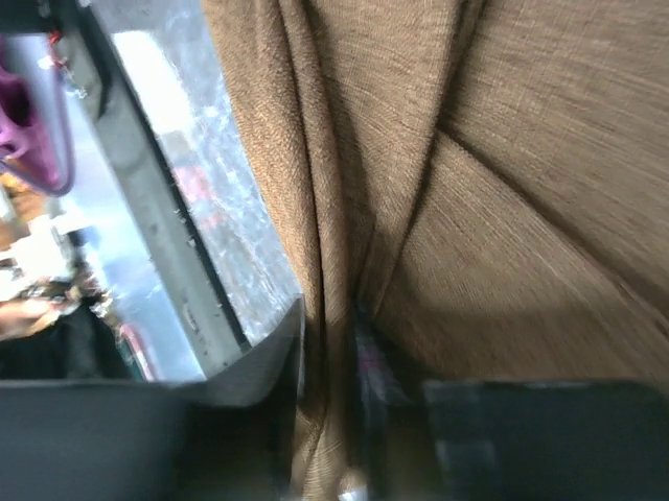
- side offset from the fingertips to the cloth at (x=458, y=157) (cm; count left as positive): -3.4
- the cloth at (x=458, y=157) ahead of fingertips along the gripper's pointing direction (cm): 0.6
